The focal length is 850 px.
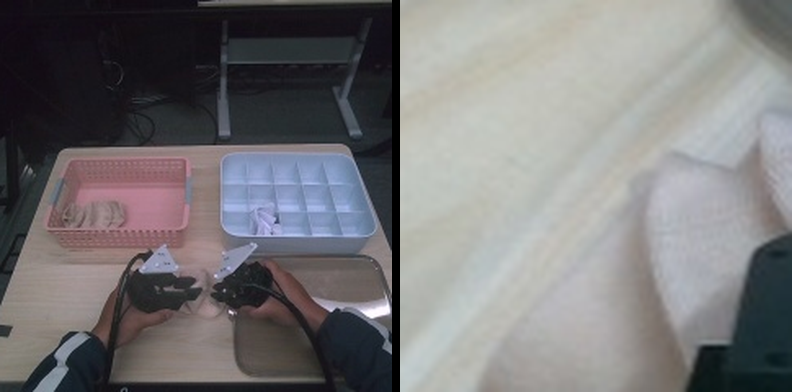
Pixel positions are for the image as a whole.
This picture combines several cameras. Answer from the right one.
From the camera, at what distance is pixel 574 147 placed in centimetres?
18.6

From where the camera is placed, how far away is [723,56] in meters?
0.197

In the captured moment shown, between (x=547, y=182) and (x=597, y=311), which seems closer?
(x=597, y=311)

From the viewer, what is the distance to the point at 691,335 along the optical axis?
96mm

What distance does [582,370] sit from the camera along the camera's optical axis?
0.100 metres

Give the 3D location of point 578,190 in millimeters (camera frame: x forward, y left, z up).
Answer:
(179, 3, 1)

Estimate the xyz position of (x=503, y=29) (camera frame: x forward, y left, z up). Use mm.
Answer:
(208, 19, 37)

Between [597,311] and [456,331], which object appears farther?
[456,331]

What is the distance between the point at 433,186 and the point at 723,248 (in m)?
0.095

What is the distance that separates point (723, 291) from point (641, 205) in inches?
0.70

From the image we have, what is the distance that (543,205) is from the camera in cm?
17.8

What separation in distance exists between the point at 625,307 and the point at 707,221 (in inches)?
0.56

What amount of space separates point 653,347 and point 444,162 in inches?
3.83

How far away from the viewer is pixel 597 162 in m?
0.183

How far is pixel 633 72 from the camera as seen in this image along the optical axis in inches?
7.74

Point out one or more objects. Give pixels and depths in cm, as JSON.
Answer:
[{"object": "sock", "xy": [680, 264], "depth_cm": 10.1}]

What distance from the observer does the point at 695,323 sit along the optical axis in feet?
0.317
